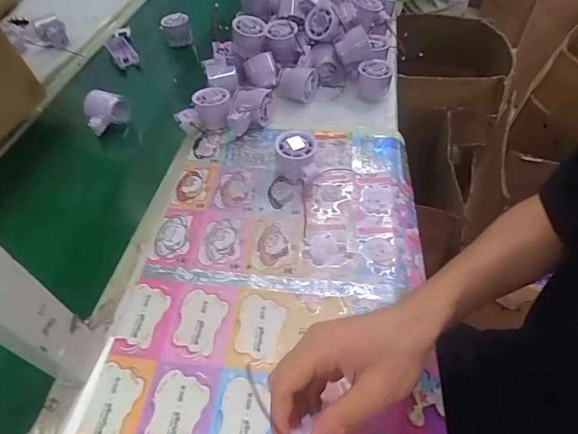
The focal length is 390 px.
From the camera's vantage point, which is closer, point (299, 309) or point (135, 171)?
point (299, 309)

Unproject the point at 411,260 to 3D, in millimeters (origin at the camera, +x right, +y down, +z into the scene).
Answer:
(152, 53, 492)

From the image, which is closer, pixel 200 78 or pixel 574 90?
pixel 200 78

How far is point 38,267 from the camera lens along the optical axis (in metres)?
0.89

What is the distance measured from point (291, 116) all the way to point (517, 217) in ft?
1.27

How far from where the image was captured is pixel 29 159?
2.681 feet

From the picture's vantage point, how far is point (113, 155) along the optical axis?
2.939 feet

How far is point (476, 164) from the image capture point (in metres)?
1.03

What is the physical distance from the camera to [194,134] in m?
0.62

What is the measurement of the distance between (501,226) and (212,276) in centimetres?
31.4

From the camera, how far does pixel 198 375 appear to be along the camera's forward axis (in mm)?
401

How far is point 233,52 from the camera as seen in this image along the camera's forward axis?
26.88 inches

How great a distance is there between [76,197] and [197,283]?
1.954 ft

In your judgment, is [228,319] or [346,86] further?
[346,86]

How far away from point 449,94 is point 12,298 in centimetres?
99.6

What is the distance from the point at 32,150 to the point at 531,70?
1515 mm

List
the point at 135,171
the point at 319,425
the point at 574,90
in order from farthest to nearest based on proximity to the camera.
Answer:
1. the point at 574,90
2. the point at 135,171
3. the point at 319,425

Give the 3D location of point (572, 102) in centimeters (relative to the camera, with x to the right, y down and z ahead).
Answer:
(79.2, -31.9, 109.7)

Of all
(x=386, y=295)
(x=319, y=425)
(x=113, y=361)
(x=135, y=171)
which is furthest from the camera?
(x=135, y=171)

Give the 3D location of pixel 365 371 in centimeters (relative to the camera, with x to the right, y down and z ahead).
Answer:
(5.2, 10.4, 27.2)

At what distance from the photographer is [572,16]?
131.2cm

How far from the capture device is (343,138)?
2.043 feet

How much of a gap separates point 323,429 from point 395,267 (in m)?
0.25
